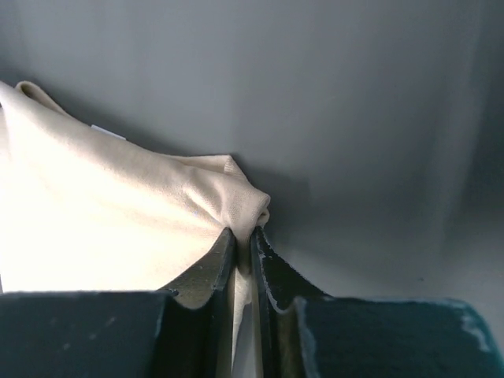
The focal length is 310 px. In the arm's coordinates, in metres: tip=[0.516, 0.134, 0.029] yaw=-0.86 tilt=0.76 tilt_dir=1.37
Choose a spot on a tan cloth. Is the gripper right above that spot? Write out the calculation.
Tan cloth: pixel (104, 213)
Spot straight below the gripper: (253, 227)
Offset right in the picture: about -0.093 m
Offset up in the picture: about -0.003 m
Picture right, in the arm's axes = (cos(yaw), sin(yaw)) = (cos(-0.86), sin(-0.86)) = (0.652, -0.758)
Picture up, in the arm's axes = (-sin(yaw), cos(yaw)) = (0.758, 0.652)
Move = offset right * picture right + offset up * picture up = -0.093 * (0.652, -0.758) + (-0.003) * (0.758, 0.652) = (-0.063, 0.069) m
Target = tip + move = (0.516, 0.134) + (-0.063, 0.069) = (0.453, 0.203) m
Length of the move = sqrt((-0.063)^2 + 0.069^2) = 0.093 m
Lined up (within 0.02 m)? 0.093 >= 0.02, so no
